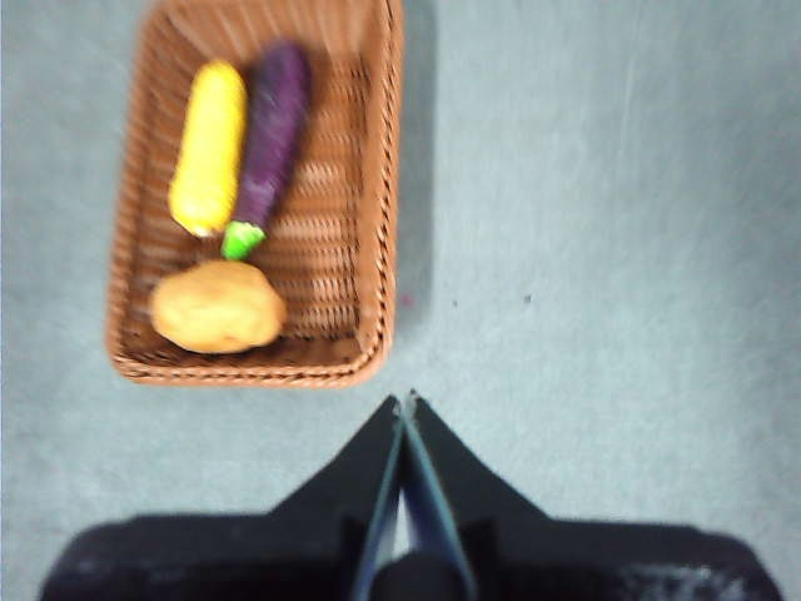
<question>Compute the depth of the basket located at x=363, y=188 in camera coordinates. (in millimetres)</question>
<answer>416 mm</answer>
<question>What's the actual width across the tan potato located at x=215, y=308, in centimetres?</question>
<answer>8.7 cm</answer>
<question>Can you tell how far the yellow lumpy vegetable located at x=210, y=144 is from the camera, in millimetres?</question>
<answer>399 mm</answer>
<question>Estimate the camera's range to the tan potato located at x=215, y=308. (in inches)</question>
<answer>14.0 in</answer>
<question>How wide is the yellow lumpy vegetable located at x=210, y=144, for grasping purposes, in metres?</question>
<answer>0.041 m</answer>
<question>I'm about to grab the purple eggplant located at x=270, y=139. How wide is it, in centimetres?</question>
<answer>3.3 cm</answer>
